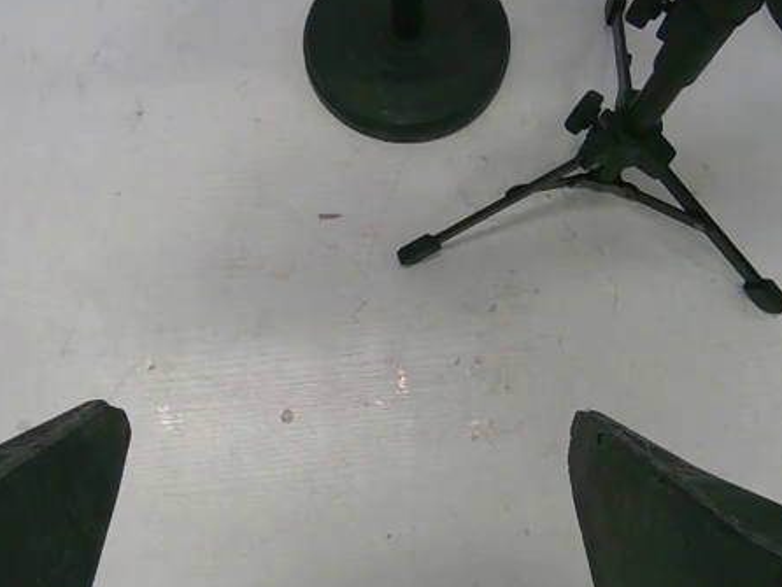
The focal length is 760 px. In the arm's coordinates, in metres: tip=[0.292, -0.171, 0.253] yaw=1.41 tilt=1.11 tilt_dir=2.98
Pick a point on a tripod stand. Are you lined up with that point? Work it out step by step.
Tripod stand: at (637, 151)
Going straight down, the gripper lands at: (360, 476)
Gap right in the image: about 0.126 m
Gap up in the image: about 0.144 m
Image right, in the arm's axes = (cos(yaw), sin(yaw)) = (cos(1.41), sin(1.41)) = (0.160, 0.987)
Image up, in the arm's axes = (-sin(yaw), cos(yaw)) = (-0.987, 0.160)
Move = gap right * image right + gap up * image up = 0.126 * (0.160, 0.987) + 0.144 * (-0.987, 0.160) = (-0.122, 0.147) m
Target = tip + move = (0.292, -0.171) + (-0.122, 0.147) = (0.170, -0.024) m
Length of the move = sqrt((-0.122)^2 + 0.147^2) = 0.191 m
Lined up (within 0.02 m)? 0.191 >= 0.02, so no
